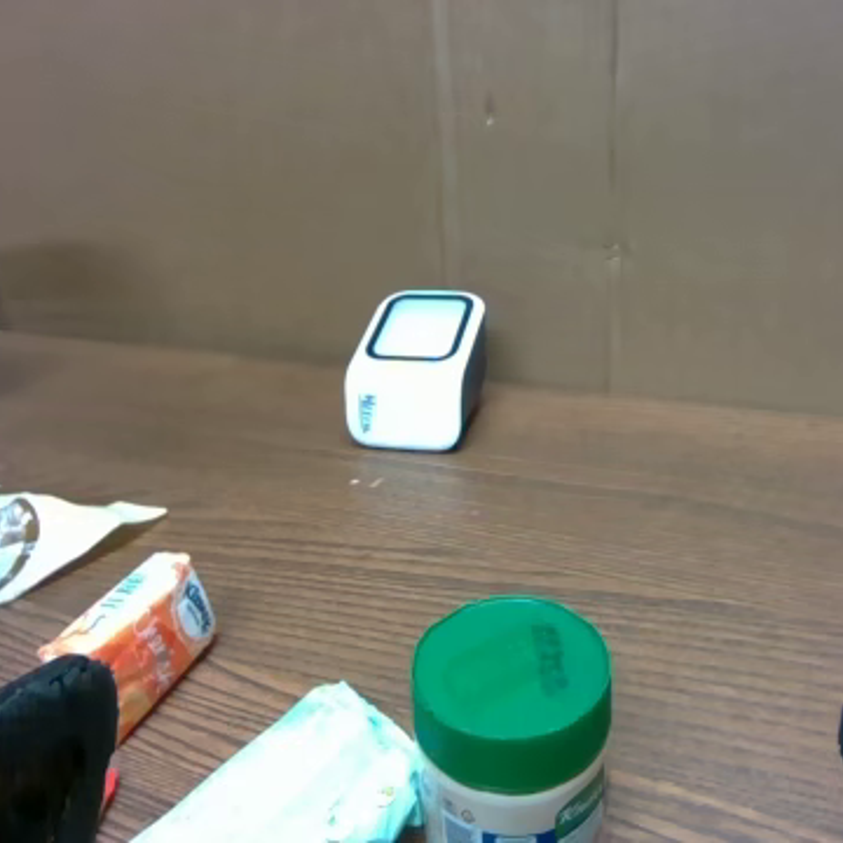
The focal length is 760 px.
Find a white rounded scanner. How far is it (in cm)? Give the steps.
Pixel: (413, 382)
Edge pixels: (347, 371), (483, 371)
Size in pixels = 483 - 347 = 136 px
Real size ≈ 10.1 cm
Depth = focal length * real size / size in pixels = 760 * 10.1 / 136 = 56.4 cm
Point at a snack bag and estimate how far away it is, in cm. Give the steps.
Pixel: (144, 631)
Edge pixels: (105, 598), (179, 676)
Size in pixels = sqrt((179 - 105)^2 + (676 - 598)^2) = 108 px
Real size ≈ 5.1 cm
Depth = focal length * real size / size in pixels = 760 * 5.1 / 108 = 35.9 cm
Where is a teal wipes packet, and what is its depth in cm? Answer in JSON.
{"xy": [314, 785], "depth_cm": 26.7}
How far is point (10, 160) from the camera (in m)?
0.829
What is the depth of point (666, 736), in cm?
31.6
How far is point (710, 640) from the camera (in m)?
0.366
